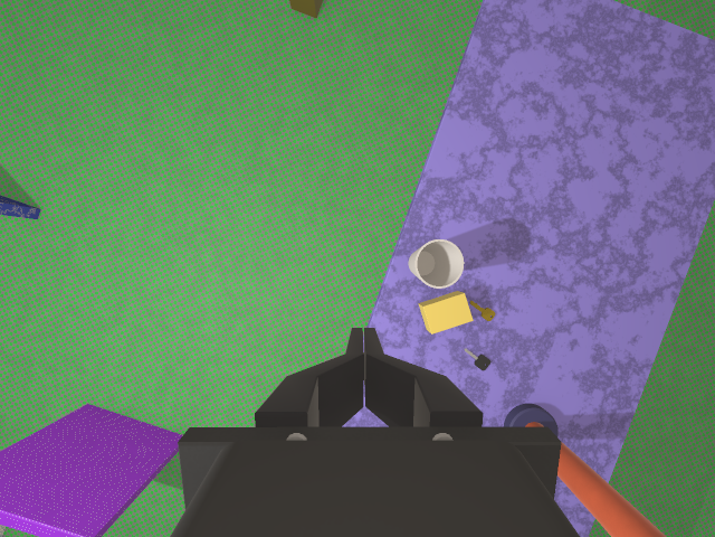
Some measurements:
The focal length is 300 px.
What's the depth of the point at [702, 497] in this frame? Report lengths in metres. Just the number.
1.455

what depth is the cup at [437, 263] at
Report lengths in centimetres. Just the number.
51.8

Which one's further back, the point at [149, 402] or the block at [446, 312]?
point at [149, 402]

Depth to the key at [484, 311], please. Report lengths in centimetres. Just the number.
53.3

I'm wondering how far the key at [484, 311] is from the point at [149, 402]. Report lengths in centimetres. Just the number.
156.5

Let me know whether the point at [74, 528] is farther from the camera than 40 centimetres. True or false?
true

